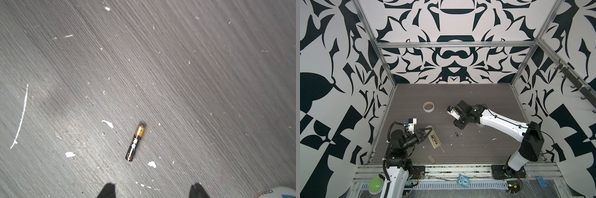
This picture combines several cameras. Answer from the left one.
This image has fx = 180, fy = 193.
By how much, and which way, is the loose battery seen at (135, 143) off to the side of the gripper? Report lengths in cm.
Left 2.1 cm

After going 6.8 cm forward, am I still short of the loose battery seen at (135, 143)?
Yes

